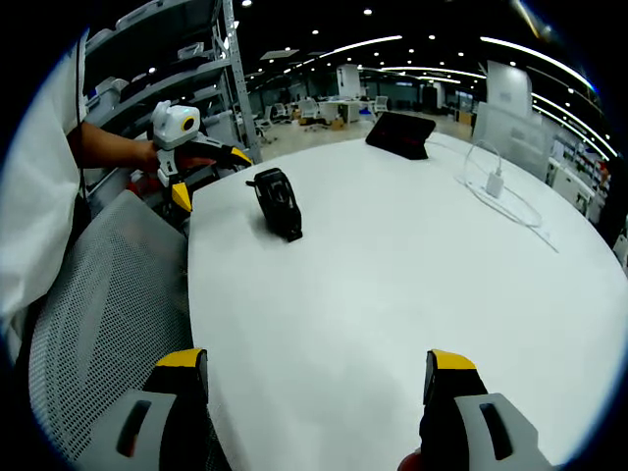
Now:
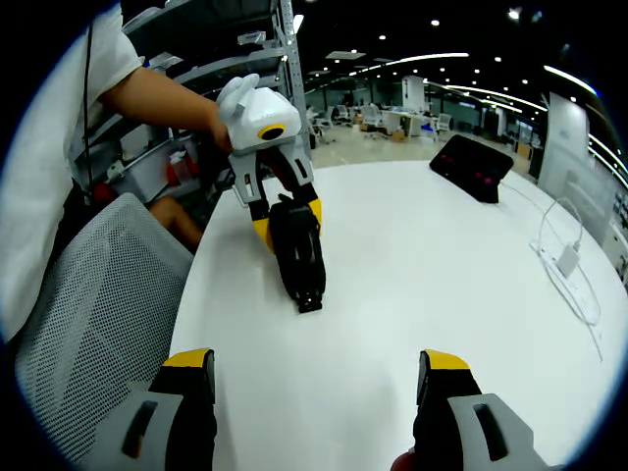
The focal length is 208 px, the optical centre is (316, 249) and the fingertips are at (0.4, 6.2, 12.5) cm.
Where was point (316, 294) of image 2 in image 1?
[299, 228]
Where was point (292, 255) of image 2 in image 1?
[278, 200]
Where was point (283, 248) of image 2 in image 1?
[270, 199]
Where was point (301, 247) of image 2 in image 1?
[282, 192]
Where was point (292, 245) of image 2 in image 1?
[277, 195]
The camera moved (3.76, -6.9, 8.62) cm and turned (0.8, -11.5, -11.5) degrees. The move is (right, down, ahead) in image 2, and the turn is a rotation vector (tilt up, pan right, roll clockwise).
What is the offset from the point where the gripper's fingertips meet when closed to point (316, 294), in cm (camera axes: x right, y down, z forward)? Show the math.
Match in image 1: (299, 228)
Lens distortion: small
Without the rotation = (299, 228) rotated by (-0.8, 11.5, 11.5) degrees = (345, 232)
Shift in y = 232 − 294 = -62 px
Pixels from centre = 232 − 249 = -17 px
Depth = (focal length × move down − pixels from centre × move ahead) ÷ shift = (208 × (-6.9) − (-17) × 8.62) ÷ (-62) = (-1435.2 − (-146.54)) ÷ (-62) = -1288.66 ÷ (-62) = 20.8 cm
Right of the camera = (x − centre x) × depth ÷ focal length = (316 − 316) × 20.8 ÷ 208 = 0.0 cm
Down from the camera = (y − centre y) × depth ÷ focal length = (294 − 249) × 20.8 ÷ 208 = 4.5 cm
From the fingertips = (right, down, depth) − fingertips = (0.0, 4.5, 20.8) − (0.4, 6.2, 12.5) = (-0.4, -1.7, 8.3) cm
Between the fingers? no
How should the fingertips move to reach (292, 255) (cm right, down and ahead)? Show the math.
Match in image 1: (278, 200)
Lens distortion: small
Without the rotation = (278, 200) rotated by (-0.8, 11.5, 11.5) degrees = (330, 201)
Shift in y = 201 − 255 = -54 px
Pixels from centre = 201 − 249 = -48 px
Depth = (focal length × move down − pixels from centre × move ahead) ÷ shift = (208 × (-6.9) − (-48) × 8.62) ÷ (-54) = (-1435.2 − (-413.76)) ÷ (-54) = -1021.44 ÷ (-54) = 18.9 cm
Right of the camera = (x − centre x) × depth ÷ focal length = (292 − 316) × 18.9 ÷ 208 = -2.2 cm
Down from the camera = (y − centre y) × depth ÷ focal length = (255 − 249) × 18.9 ÷ 208 = 0.5 cm
From the fingertips = (right, down, depth) − fingertips = (-2.2, 0.5, 18.9) − (0.4, 6.2, 12.5) = (-2.6, -5.7, 6.4) cm
Between the fingers? no
